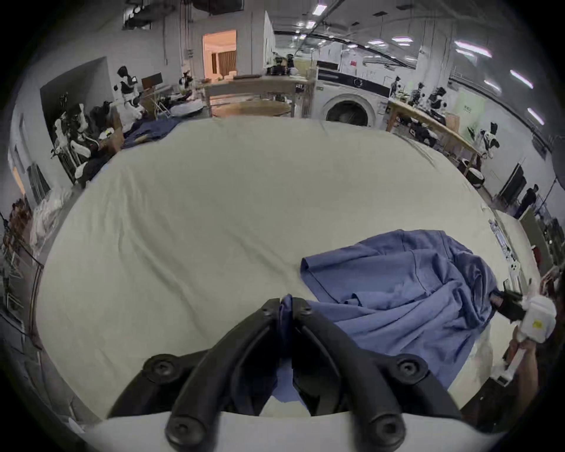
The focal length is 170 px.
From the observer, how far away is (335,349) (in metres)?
0.055

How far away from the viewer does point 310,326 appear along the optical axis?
0.074 metres

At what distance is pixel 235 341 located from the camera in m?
0.062

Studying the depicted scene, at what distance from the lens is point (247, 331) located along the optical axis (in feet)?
0.229

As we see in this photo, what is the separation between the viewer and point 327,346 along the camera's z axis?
0.058 meters

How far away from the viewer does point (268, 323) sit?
80 mm
